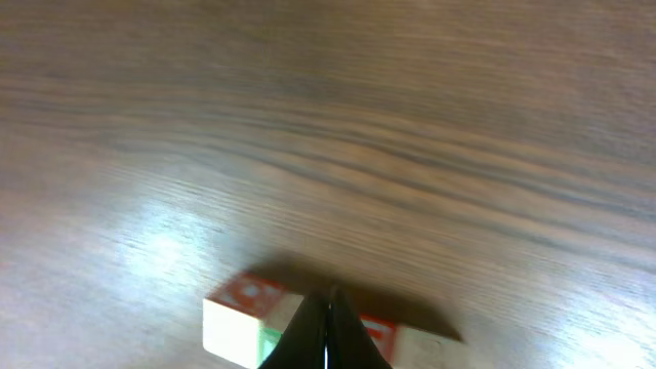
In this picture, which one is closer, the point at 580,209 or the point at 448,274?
the point at 580,209

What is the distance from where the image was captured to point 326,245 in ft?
0.55

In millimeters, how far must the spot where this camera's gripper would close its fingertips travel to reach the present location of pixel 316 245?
74

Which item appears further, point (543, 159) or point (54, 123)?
point (54, 123)

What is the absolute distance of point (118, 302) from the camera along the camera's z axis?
23.1 cm

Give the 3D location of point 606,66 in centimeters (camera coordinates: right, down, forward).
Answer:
(9.8, -4.1, 11.5)

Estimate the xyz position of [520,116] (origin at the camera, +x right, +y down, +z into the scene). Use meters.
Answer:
(0.075, -0.026, 0.127)

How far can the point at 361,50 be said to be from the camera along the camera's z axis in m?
0.14

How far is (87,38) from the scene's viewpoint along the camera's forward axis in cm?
18.9

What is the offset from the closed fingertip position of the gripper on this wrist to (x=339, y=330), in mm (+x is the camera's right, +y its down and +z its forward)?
(3, -5, -27)

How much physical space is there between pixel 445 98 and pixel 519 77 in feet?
0.09

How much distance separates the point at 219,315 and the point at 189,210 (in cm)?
6.3

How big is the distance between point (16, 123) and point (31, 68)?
0.142 ft

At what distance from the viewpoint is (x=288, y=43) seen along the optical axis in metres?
0.15

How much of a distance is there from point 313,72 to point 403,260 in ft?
0.31

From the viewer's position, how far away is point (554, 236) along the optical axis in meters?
0.13

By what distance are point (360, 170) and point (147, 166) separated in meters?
0.13

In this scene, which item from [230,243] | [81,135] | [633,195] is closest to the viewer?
[633,195]

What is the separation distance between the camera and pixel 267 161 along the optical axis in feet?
0.55

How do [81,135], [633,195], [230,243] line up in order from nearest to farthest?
[633,195] < [230,243] < [81,135]

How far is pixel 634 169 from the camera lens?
0.12 m

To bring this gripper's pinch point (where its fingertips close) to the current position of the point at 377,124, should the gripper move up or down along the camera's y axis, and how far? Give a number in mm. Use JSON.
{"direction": "up", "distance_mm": 60}

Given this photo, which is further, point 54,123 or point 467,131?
point 54,123

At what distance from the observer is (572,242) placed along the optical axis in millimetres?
130

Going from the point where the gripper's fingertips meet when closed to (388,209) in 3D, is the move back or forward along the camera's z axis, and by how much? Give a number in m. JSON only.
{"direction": "forward", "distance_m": 0.057}

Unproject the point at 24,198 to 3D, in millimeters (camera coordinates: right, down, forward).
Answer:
(-220, 11, 241)

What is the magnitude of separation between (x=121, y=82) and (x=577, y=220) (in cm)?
23.3
